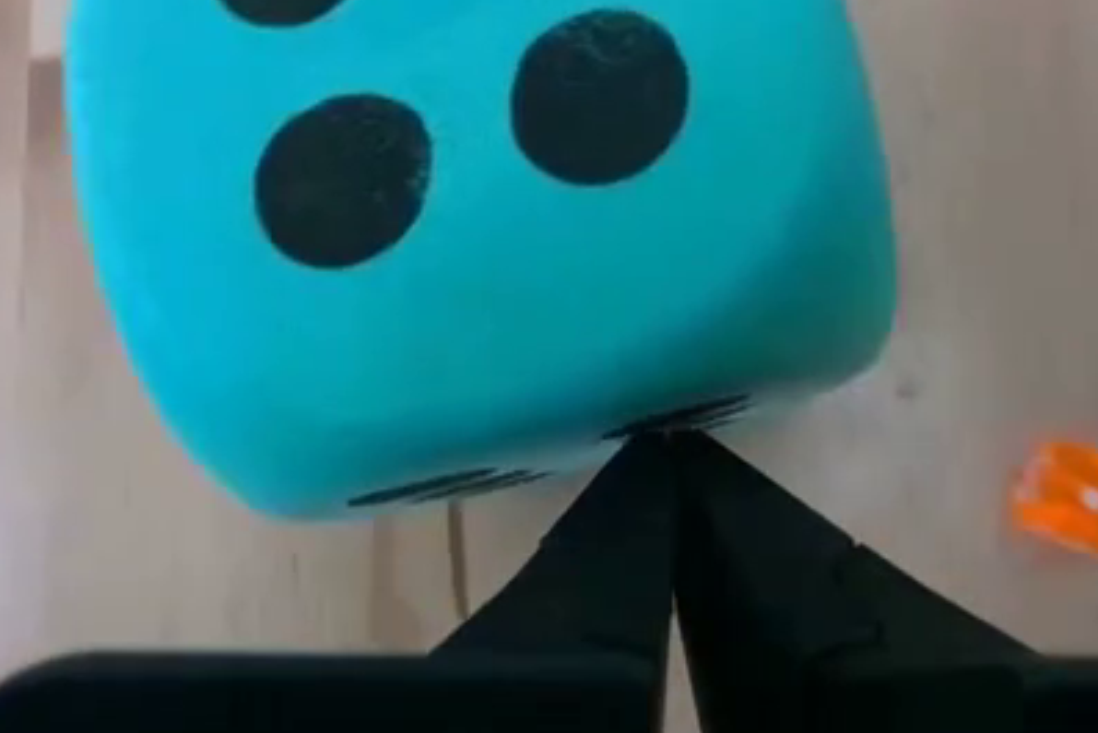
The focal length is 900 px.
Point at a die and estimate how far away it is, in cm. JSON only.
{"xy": [479, 145], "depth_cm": 8.3}
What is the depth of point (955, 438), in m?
0.148
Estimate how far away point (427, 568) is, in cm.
15.4
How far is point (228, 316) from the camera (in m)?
0.085
